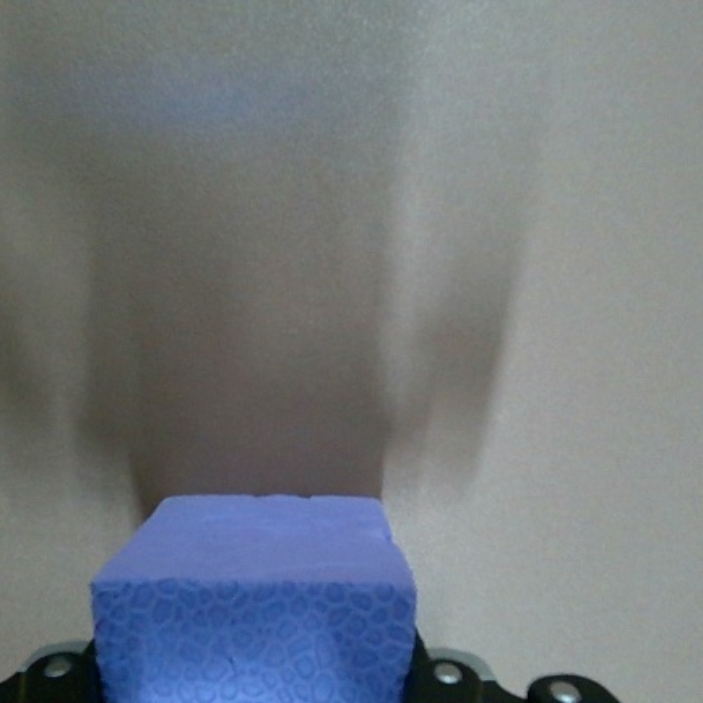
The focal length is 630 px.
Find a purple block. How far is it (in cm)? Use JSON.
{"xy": [254, 617], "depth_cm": 11.3}
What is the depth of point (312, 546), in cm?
13.1
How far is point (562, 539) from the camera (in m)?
0.177
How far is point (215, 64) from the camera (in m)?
0.137
